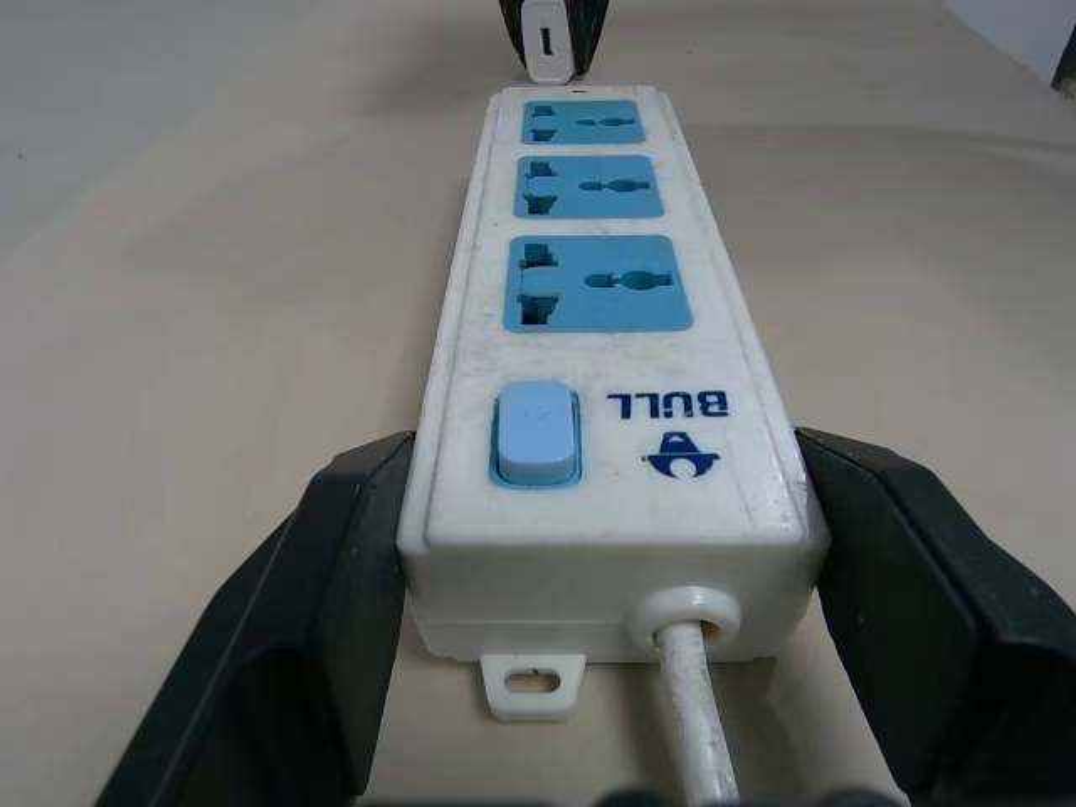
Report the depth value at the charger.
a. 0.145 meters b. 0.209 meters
b.
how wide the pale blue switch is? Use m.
0.012 meters.
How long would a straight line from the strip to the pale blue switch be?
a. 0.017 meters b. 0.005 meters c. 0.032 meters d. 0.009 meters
c.
